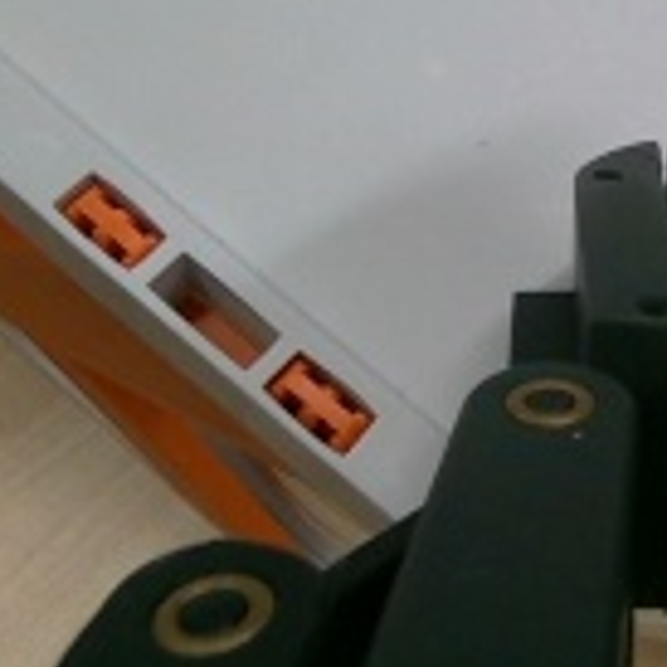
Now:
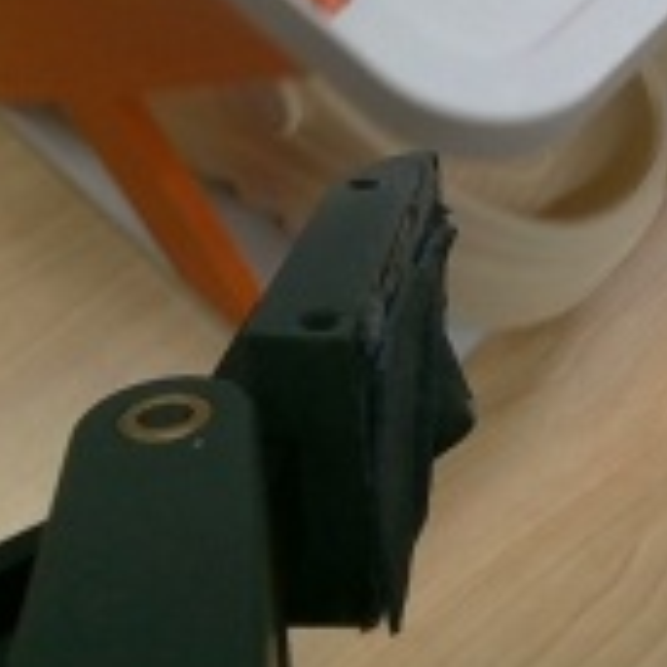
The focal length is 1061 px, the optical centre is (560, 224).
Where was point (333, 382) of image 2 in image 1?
on the gripper
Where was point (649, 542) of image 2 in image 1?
out of view
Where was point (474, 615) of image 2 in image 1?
out of view
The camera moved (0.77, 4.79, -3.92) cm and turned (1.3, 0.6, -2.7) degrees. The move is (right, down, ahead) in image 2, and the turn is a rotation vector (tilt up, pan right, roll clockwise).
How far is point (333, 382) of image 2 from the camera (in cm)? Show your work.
In image 1: it moves with the camera, so can't triangulate
Estimated depth ≈ 7.5 cm
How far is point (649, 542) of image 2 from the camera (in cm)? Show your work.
In image 1: out of view, so can't triangulate
Estimated depth ≈ 29.3 cm
